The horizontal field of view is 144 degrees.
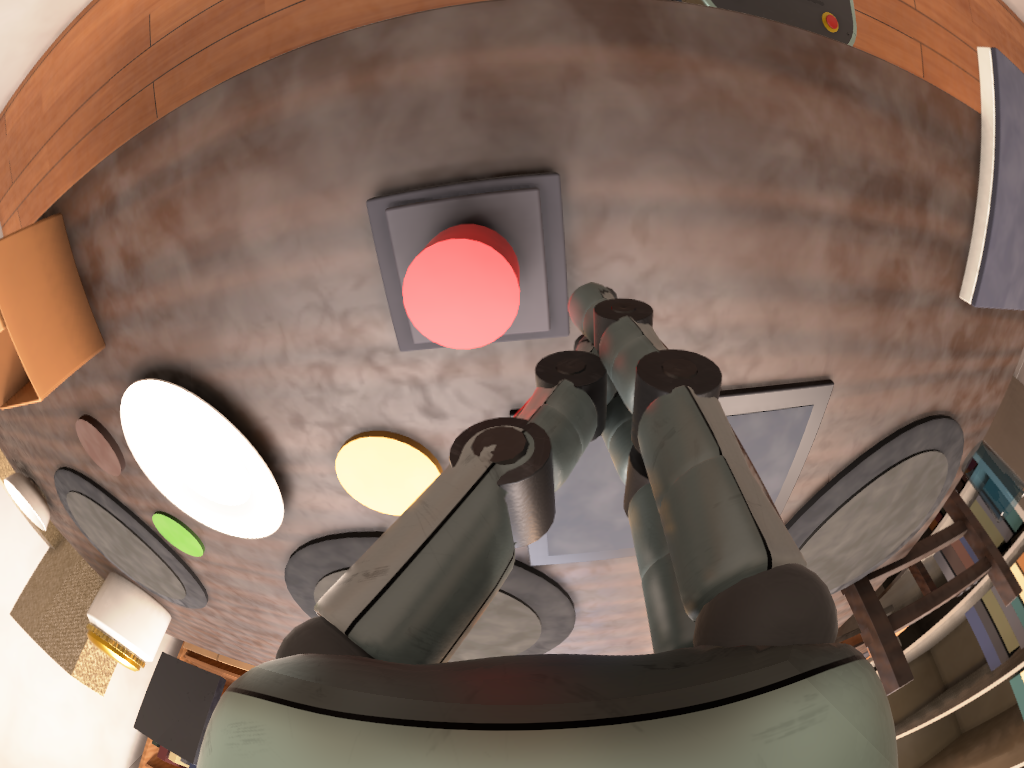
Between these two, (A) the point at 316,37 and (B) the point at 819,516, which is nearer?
(B) the point at 819,516

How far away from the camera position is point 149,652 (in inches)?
21.55

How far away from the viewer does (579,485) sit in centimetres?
32.8

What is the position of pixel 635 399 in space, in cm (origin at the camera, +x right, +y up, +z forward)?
(2.5, -0.3, 7.9)

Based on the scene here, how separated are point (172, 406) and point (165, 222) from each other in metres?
0.169

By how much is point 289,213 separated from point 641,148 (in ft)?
0.720

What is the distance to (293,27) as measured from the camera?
634 mm

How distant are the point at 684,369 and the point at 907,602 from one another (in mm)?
3068

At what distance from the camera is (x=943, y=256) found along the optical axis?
20.8cm

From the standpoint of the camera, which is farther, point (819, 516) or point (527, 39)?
point (819, 516)

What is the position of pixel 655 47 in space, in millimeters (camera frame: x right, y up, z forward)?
(81, 190, 166)

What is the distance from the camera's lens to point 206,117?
6.97 inches

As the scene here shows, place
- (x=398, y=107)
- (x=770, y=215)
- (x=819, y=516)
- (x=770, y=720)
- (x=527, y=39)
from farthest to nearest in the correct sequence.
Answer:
(x=819, y=516) → (x=770, y=215) → (x=398, y=107) → (x=527, y=39) → (x=770, y=720)

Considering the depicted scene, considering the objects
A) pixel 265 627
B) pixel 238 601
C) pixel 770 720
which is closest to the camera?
pixel 770 720

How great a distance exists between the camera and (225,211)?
8.45 inches

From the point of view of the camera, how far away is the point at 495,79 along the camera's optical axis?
18.1 centimetres

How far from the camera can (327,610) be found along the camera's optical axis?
0.161 ft

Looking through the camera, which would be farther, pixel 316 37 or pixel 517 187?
pixel 316 37

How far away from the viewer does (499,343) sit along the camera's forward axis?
27.0 centimetres

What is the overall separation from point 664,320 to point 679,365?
0.199m

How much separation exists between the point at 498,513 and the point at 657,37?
0.827 ft

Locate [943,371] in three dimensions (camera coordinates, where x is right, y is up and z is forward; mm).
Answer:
(479, 14, 271)

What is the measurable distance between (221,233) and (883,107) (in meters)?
0.486
